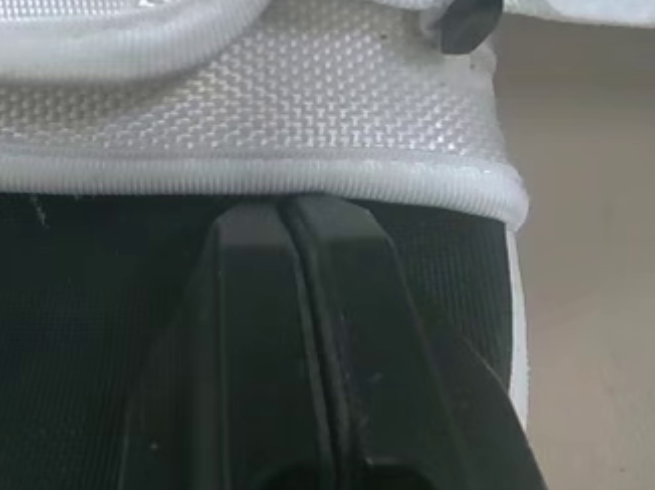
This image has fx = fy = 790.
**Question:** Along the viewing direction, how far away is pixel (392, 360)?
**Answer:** around 63 millimetres

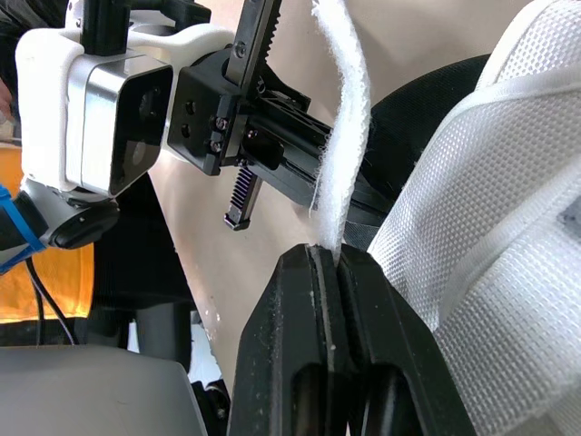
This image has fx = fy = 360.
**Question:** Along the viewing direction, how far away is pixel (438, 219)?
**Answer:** around 100 millimetres

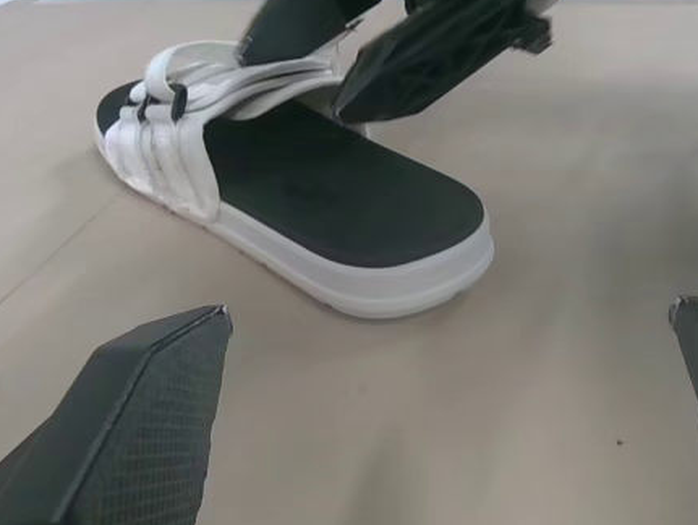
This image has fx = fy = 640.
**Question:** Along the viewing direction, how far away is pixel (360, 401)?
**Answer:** around 218 millimetres

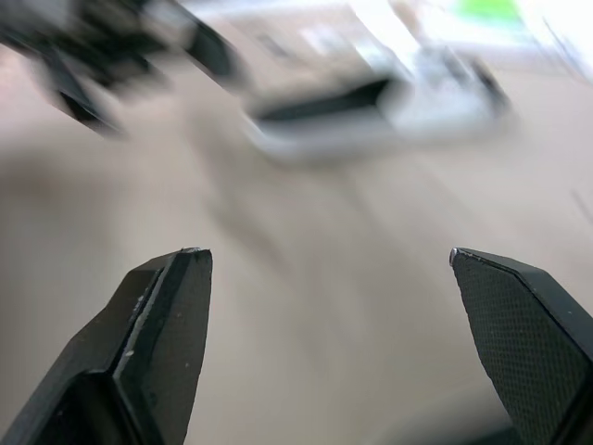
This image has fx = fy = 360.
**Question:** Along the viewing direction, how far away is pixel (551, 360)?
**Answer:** around 63 millimetres

